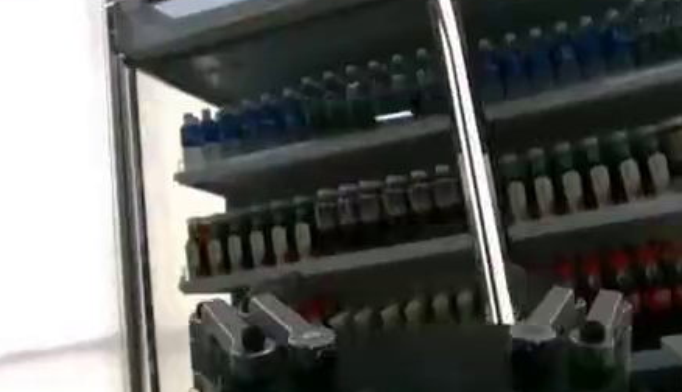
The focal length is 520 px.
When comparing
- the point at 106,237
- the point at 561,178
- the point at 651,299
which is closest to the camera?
the point at 651,299

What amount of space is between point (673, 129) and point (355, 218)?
34.94 inches

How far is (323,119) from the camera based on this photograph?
1601mm

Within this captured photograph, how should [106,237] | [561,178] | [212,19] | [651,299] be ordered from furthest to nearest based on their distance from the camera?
[106,237] → [212,19] → [561,178] → [651,299]

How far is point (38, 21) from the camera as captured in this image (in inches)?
111.67

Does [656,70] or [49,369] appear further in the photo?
[49,369]

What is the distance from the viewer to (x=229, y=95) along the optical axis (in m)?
1.962

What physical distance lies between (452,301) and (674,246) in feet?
1.925

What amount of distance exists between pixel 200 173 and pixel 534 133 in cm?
105.5

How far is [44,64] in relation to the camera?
2.783 meters

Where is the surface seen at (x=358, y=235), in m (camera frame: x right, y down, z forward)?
(0.056, 0.114, 1.506)

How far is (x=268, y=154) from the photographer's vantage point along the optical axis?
1.575 m

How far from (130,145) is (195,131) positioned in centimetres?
89.4

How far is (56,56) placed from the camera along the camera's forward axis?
9.053ft

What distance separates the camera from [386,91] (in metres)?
1.533

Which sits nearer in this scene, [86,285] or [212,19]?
[212,19]

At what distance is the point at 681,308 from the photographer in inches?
46.28

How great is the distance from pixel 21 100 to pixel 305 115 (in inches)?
77.29

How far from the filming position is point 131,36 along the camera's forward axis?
1.597 meters

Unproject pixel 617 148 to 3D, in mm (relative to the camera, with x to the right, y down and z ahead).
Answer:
(729, -124, 1287)

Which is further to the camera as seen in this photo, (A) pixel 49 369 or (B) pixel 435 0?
(A) pixel 49 369

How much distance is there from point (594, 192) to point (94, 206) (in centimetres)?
221.3

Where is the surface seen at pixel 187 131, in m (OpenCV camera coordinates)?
(-0.495, -0.212, 1.734)
